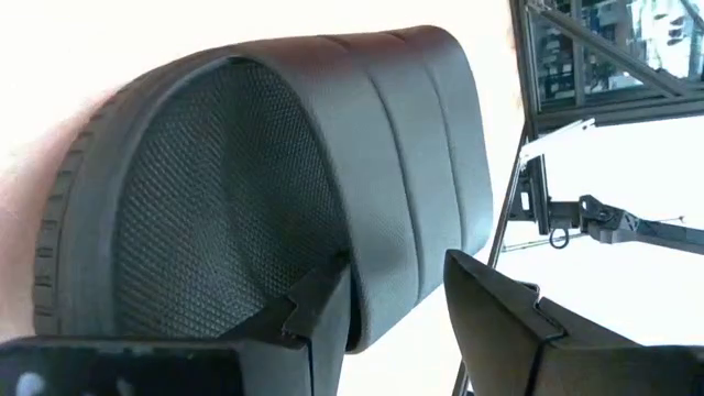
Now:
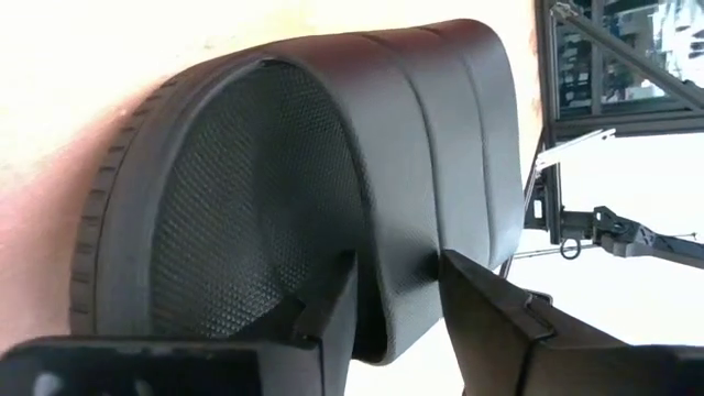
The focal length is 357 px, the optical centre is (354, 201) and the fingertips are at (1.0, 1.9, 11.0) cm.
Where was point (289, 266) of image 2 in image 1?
[262, 267]
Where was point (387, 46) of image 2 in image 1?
[351, 49]
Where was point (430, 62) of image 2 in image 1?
[393, 64]
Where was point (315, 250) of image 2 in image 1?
[290, 249]
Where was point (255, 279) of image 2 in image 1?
[230, 278]
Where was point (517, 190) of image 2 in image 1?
[480, 185]
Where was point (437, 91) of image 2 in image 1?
[401, 93]
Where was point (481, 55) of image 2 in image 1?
[442, 59]
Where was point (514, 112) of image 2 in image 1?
[477, 113]
